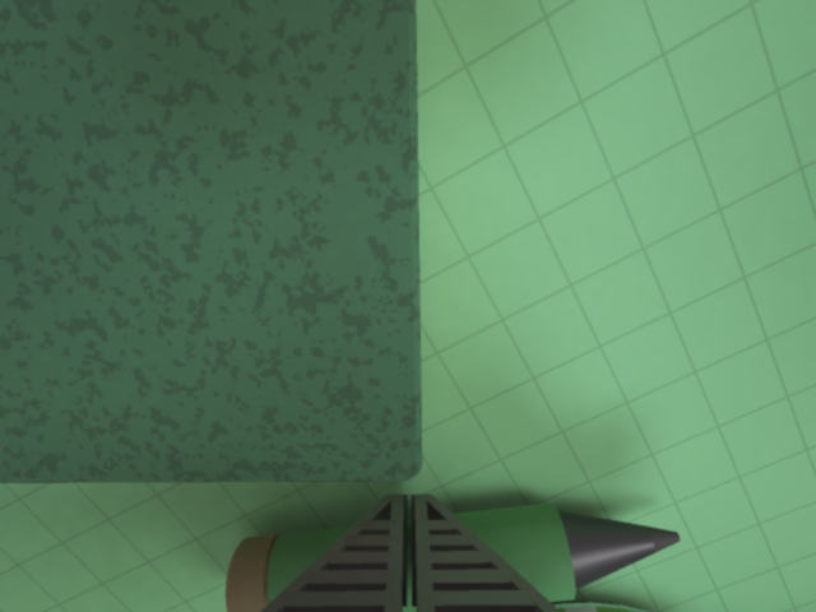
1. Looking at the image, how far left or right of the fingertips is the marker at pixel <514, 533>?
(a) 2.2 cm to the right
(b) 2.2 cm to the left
(a) 2.2 cm to the right
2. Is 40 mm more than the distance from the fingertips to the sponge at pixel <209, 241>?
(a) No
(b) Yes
(a) No
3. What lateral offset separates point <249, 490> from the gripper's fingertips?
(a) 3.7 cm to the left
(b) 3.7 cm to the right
(a) 3.7 cm to the left
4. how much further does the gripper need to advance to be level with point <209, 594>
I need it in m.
0.007 m
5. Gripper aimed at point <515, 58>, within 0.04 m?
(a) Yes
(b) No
(b) No
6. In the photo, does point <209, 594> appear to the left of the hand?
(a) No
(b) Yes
(b) Yes
